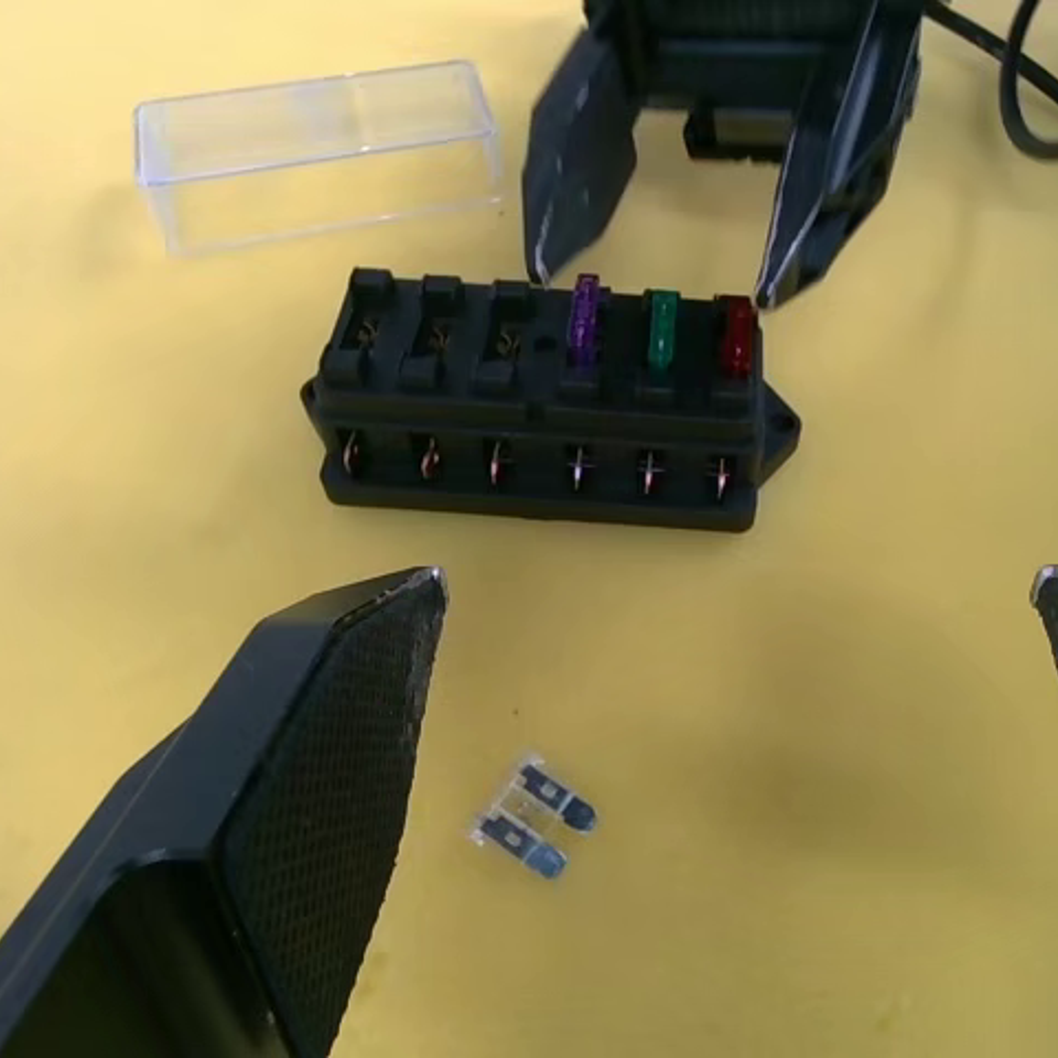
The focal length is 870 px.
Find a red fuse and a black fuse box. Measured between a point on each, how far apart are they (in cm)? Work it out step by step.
Red fuse: pixel (739, 331), depth ~ 17.8 cm
Black fuse box: pixel (587, 402), depth ~ 17.6 cm
Offset in the image plane ~ 3.4 cm
Depth offset = 17.8 - 17.6 = 0.2 cm
Distance = sqrt(offset in the image plane**2 + depth offset**2) = sqrt(3.4**2 + 0.2**2) = 3.4 cm
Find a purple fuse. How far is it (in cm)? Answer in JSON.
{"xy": [583, 329], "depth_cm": 17.9}
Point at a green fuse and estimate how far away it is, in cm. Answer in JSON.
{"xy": [662, 298], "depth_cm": 18.0}
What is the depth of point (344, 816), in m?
0.073
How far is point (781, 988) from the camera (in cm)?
14.0
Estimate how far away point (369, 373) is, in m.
0.180
